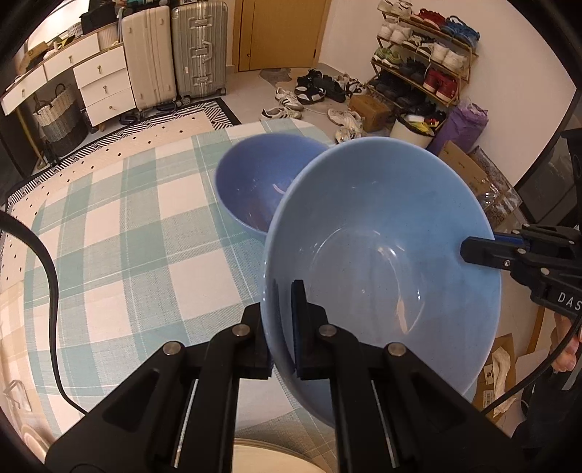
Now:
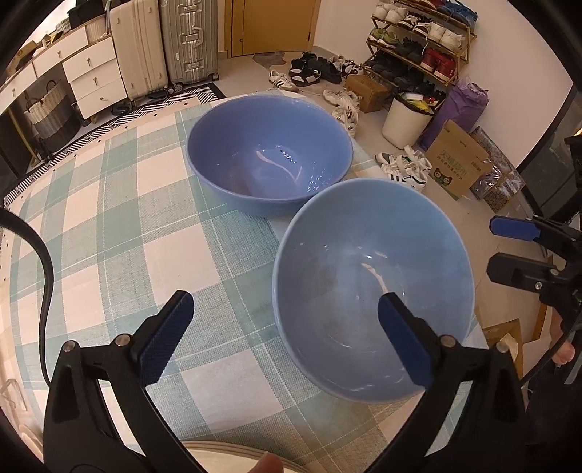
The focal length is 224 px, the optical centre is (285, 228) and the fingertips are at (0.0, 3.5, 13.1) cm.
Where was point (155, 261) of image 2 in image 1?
[180, 281]
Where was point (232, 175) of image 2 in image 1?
[250, 205]
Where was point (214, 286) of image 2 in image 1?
[235, 305]
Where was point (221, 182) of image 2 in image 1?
[241, 215]
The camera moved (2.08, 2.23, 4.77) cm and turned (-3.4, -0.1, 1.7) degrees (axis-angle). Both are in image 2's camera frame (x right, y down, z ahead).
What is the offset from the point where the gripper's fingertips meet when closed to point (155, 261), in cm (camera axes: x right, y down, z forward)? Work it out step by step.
Same point in image 1: (180, 281)
Lens distortion: too large to triangulate
Depth: about 26.9 cm
Right of the camera: about -17.9 cm
Down from the camera: about 4.6 cm
Offset = (right, down, depth) - fingertips = (-17.9, 4.6, 26.9) - (0.0, 3.5, 13.1) = (-17.9, 1.1, 13.8) cm
Between the fingers? no
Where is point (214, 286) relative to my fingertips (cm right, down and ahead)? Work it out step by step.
Same point in image 1: (235, 305)
Lens distortion: too large to triangulate
Depth: about 26.6 cm
Right of the camera: about -8.9 cm
Down from the camera: about 7.3 cm
Offset = (right, down, depth) - fingertips = (-8.9, 7.3, 26.6) - (0.0, 3.5, 13.1) = (-8.9, 3.8, 13.5) cm
Between the fingers? no
